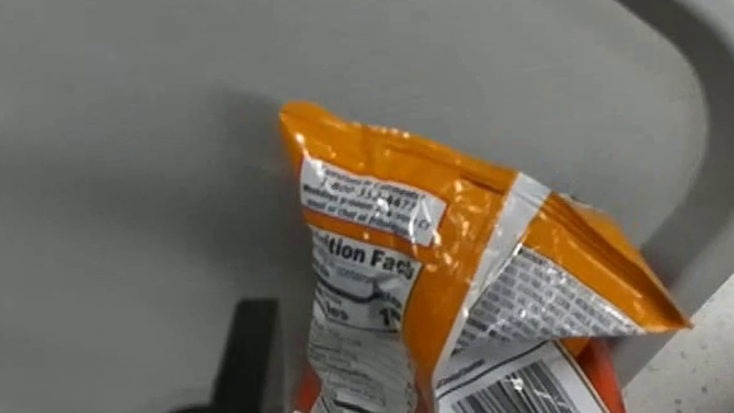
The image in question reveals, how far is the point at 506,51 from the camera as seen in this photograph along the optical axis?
269 mm

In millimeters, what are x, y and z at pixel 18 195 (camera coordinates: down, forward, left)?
(-4, 298, 112)

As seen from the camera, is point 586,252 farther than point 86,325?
No

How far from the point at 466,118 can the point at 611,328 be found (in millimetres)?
78

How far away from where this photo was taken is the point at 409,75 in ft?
0.899

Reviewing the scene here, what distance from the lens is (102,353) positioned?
31.5cm

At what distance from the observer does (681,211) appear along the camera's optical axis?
0.916 feet

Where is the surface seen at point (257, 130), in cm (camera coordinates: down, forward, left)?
(-2.3, 28.4, 3.4)

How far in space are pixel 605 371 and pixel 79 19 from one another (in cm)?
18.4

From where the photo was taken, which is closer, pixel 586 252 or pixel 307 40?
pixel 586 252

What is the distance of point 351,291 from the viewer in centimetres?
24.9

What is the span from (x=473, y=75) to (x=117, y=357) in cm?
15.3

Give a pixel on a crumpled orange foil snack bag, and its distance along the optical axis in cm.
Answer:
(426, 287), 23.8 cm

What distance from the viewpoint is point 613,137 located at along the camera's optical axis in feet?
0.903

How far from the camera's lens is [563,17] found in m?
0.265

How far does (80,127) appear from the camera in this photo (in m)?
0.288

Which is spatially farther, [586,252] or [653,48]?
[653,48]

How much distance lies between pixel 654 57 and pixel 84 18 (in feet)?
0.548
